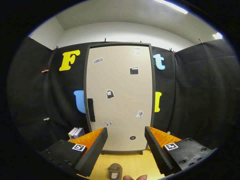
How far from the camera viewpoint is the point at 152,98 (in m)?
0.392

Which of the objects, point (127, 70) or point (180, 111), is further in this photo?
point (180, 111)

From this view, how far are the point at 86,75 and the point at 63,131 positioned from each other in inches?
40.47

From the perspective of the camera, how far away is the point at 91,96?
40.4cm

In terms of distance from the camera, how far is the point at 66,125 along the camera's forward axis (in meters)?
0.805

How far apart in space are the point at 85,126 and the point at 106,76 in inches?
31.47

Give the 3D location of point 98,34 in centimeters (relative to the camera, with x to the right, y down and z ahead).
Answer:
(-33.8, -93.9, 90.3)

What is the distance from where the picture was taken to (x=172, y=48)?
3.172ft

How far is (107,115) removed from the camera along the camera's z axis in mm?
402

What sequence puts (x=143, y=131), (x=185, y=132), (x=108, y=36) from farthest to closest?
(x=108, y=36)
(x=185, y=132)
(x=143, y=131)

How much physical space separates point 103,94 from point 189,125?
105.5cm

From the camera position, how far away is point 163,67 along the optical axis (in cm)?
94.6

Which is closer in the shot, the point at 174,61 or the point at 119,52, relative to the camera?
the point at 119,52

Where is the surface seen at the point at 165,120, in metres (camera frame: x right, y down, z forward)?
(0.628, 0.490, 0.957)

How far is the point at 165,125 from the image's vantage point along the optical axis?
0.956m

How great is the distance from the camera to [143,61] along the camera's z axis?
0.392 m

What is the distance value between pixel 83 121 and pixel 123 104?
71.5cm
